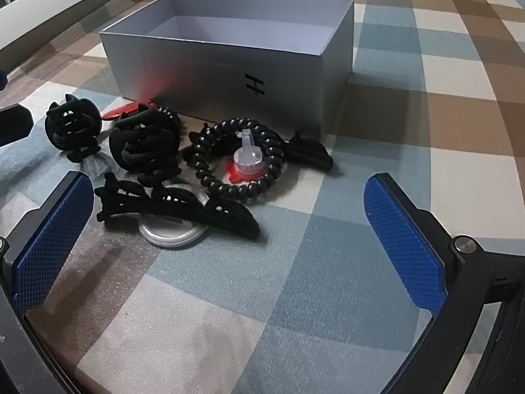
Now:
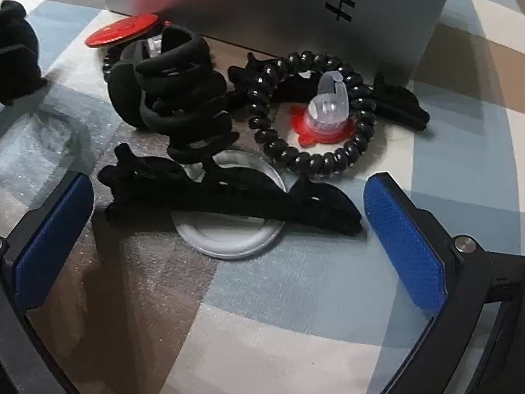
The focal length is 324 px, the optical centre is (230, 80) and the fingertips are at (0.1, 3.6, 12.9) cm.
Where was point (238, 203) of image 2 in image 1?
[171, 207]
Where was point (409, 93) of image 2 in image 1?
[318, 143]
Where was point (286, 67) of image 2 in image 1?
[220, 130]
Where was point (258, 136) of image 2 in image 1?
[198, 173]
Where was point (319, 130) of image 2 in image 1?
[242, 171]
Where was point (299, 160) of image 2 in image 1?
[221, 188]
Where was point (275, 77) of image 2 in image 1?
[212, 136]
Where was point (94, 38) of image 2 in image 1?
[108, 114]
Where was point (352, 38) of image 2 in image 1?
[272, 107]
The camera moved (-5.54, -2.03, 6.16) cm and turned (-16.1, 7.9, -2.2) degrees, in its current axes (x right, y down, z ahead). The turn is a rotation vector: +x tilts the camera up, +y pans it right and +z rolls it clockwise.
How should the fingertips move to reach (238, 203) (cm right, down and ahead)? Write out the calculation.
In image 1: (171, 207)
Lens distortion: small
With the camera's turn undone = (171, 207) rotated by (16.1, -7.9, 2.2) degrees = (126, 109)
Parallax in x = 126 - 238 = -112 px
Pixels from centre = 126 - 230 = -104 px
Depth = (focal length · move right - pixels from centre · move ahead) / parallax = (324 · (-5.54) - (-104) · 6.16) / (-112) = (-1794.96 - (-640.64)) / (-112) = -1154.32 / (-112) = 10.3 cm
Right of the camera ≈ 0.3 cm
Down from the camera ≈ 4.1 cm
From the fingertips = (right, down, depth) - fingertips = (0.3, 4.1, 10.3) - (0.1, 3.6, 12.9) = (0.2, 0.5, -2.6) cm
Would closing now pinch that exact spot? maybe
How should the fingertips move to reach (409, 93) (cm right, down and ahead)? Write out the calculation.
In image 1: (318, 143)
Lens distortion: too large to triangulate
Depth by eye ≈ 12.8 cm
Right of the camera ≈ 7.9 cm
Down from the camera ≈ 0.6 cm
From the fingertips = (right, down, depth) - fingertips = (7.9, 0.6, 12.8) - (0.1, 3.6, 12.9) = (7.8, -3.0, -0.1) cm
Would closing now pinch that exact spot? no
